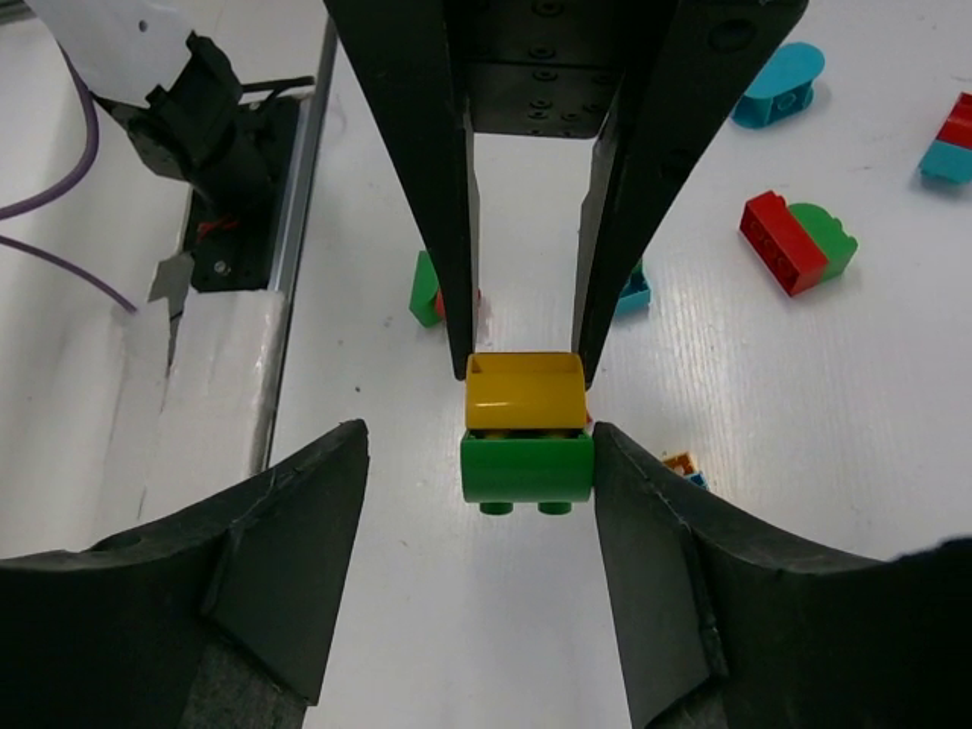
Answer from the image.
Input: Is the yellow lego seen at (518, 391) over 7.2 centimetres wide? Write 1 for yes and 0 for no.
Output: 0
Input: Express, in the camera's frame, the shift needed to bring the green lego seen at (544, 470) to the location of the yellow lego seen at (518, 391): left/right, up/down, forward/back. In cm, please. A rough figure will do.
Output: left: 1; up: 2; forward: 1
